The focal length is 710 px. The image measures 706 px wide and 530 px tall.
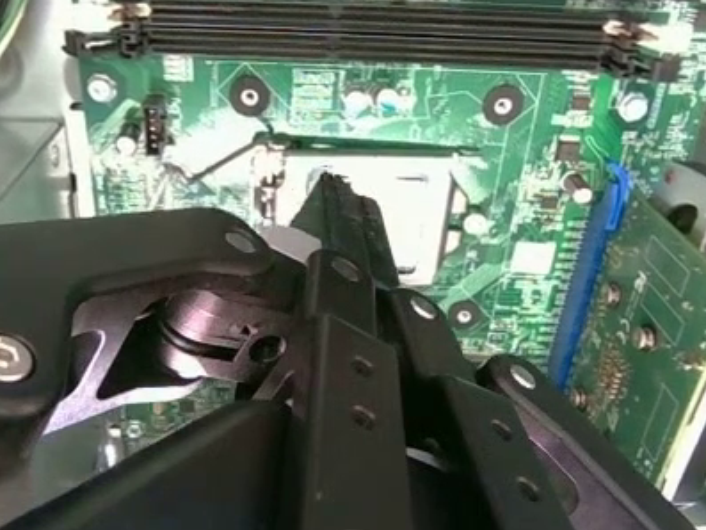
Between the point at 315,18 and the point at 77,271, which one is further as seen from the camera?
the point at 315,18

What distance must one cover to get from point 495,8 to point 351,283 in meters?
0.112

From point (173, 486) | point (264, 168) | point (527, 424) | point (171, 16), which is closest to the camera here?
point (173, 486)

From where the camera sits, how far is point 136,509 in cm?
6.6

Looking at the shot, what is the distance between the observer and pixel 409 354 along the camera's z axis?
11.7 cm

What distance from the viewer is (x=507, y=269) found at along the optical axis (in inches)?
9.58

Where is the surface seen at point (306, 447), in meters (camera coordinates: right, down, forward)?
(-0.005, 0.020, 0.077)

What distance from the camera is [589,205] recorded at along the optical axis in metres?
0.233

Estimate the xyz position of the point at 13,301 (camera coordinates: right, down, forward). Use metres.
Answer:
(-0.039, 0.004, 0.078)

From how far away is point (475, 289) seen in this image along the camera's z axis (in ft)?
0.809

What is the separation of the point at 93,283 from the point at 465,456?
53 millimetres

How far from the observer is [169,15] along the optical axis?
0.189m

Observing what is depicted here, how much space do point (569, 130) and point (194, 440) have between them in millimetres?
175

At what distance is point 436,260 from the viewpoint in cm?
23.5

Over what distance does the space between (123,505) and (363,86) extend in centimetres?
16.3

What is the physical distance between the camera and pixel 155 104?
0.199 m

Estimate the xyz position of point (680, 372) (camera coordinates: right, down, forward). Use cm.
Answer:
(8.3, 2.7, 18.6)

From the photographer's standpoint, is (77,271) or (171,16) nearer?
(77,271)

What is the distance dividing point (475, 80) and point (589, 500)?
0.135m

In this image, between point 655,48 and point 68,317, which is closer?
point 68,317

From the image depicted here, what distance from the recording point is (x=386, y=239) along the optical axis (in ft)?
0.507

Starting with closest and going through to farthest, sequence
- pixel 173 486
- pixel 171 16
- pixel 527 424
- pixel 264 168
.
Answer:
pixel 173 486 → pixel 527 424 → pixel 171 16 → pixel 264 168

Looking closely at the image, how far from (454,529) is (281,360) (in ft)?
0.117
